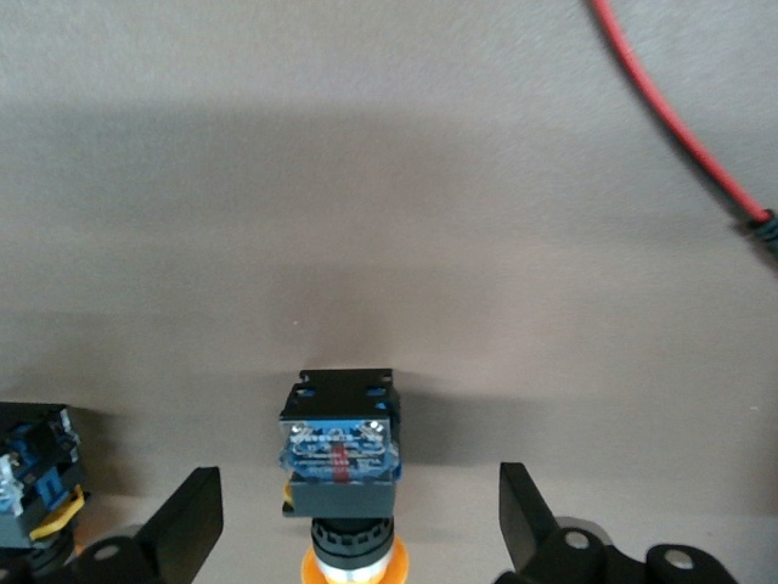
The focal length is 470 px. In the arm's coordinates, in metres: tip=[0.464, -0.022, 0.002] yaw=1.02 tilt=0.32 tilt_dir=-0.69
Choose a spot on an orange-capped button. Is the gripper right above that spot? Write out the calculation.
Orange-capped button: pixel (342, 449)
Spot straight below the gripper: (363, 475)
Gap right in the image ~ -0.004 m
Gap up in the image ~ 0.024 m
Image right, in the arm's axes = (cos(yaw), sin(yaw)) = (cos(1.02), sin(1.02)) = (0.523, 0.852)
Image up, in the arm's axes = (-sin(yaw), cos(yaw)) = (-0.852, 0.523)
Move = gap right * image right + gap up * image up = -0.004 * (0.523, 0.852) + 0.024 * (-0.852, 0.523) = (-0.023, 0.009) m
Target = tip + move = (0.464, -0.022) + (-0.023, 0.009) = (0.441, -0.013) m
Distance to move = sqrt((-0.023)**2 + 0.009**2) = 0.025 m
Lined up (within 0.02 m)? 0.025 >= 0.02, so no
